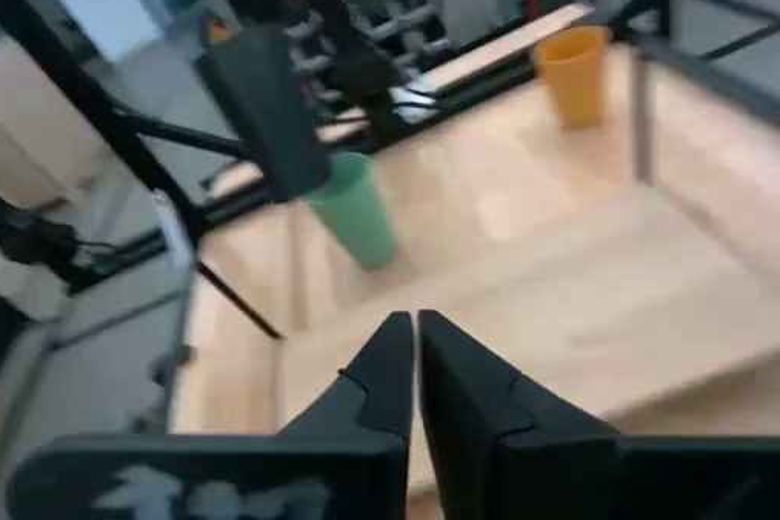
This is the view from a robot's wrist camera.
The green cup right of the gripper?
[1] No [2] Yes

1

